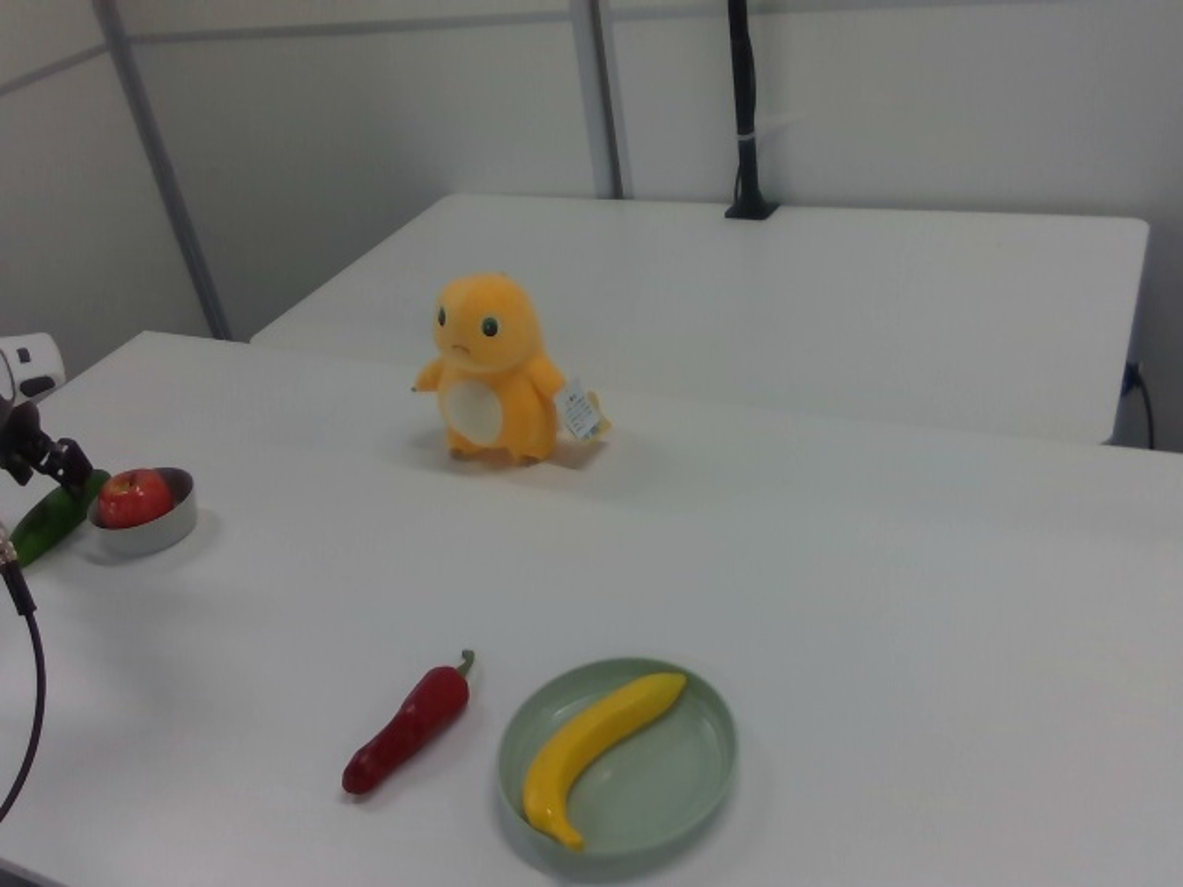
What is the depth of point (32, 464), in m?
1.235
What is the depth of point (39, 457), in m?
1.230
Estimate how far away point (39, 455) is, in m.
1.224
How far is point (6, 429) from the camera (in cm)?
117.1
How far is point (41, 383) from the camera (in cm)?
115.4
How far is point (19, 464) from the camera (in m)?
1.302
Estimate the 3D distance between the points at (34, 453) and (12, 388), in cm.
17.5
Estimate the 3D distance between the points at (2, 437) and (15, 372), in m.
0.081
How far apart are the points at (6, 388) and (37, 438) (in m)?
0.169
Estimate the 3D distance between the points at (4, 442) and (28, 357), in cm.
9.9
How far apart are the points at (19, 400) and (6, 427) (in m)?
0.040
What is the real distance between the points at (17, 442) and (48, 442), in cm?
3.6
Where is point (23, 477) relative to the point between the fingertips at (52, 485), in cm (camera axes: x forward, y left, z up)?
-0.1, 3.4, 0.9
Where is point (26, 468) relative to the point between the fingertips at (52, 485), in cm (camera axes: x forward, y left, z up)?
0.2, 3.1, 1.9
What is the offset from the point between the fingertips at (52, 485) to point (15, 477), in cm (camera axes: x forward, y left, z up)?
-1.3, 3.7, 0.9
